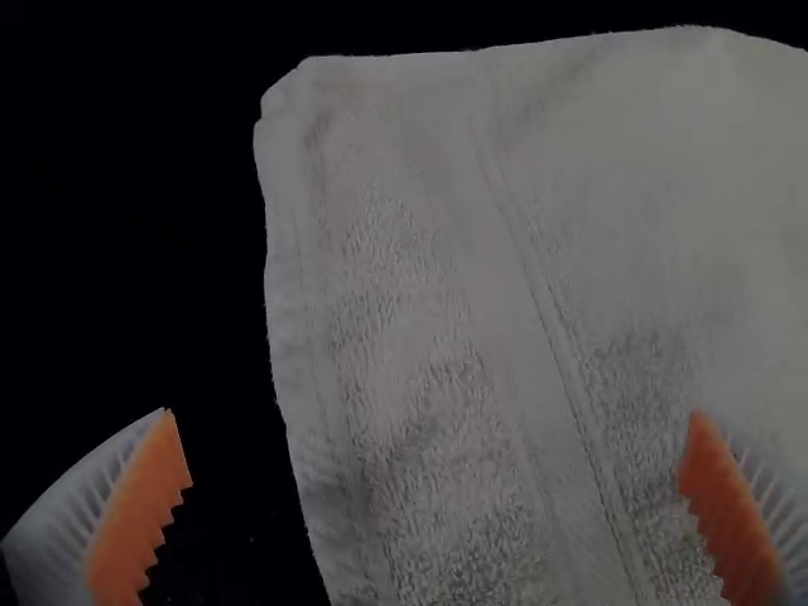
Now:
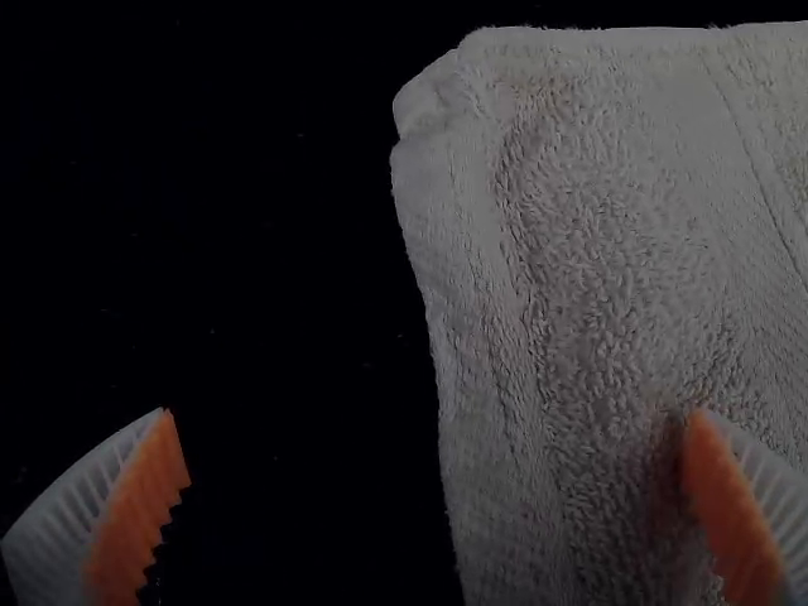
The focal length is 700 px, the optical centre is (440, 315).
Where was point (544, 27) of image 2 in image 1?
[351, 55]
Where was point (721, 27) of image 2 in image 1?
[474, 50]
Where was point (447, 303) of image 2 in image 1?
[275, 205]
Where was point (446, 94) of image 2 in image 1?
[289, 97]
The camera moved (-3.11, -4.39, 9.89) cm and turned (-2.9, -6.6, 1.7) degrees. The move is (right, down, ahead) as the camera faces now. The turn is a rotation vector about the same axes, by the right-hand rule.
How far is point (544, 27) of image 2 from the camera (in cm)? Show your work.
In image 1: (351, 55)
Lens distortion: too large to triangulate
Depth ≈ 14.6 cm
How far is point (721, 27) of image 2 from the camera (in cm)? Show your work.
In image 1: (474, 50)
Lens distortion: too large to triangulate
Depth ≈ 14.7 cm
